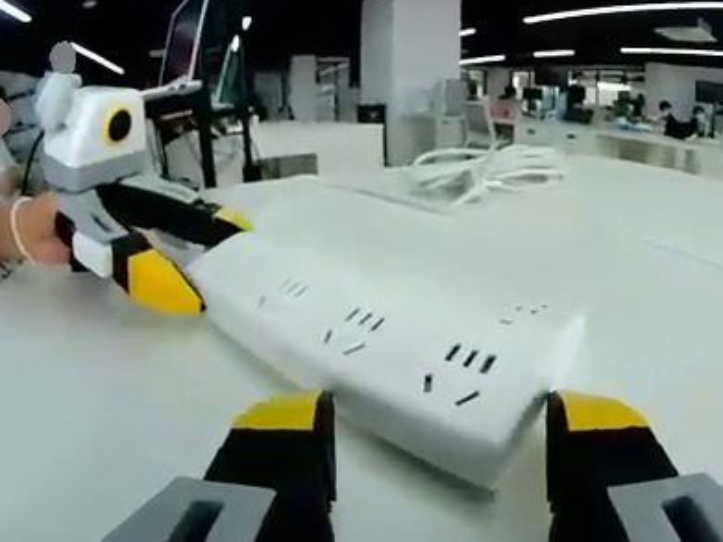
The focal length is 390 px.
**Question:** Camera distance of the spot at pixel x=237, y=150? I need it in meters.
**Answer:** 1.865 meters

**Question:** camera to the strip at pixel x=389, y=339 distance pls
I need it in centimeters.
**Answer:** 14.5 centimeters

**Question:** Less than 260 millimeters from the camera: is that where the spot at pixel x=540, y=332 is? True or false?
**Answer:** true

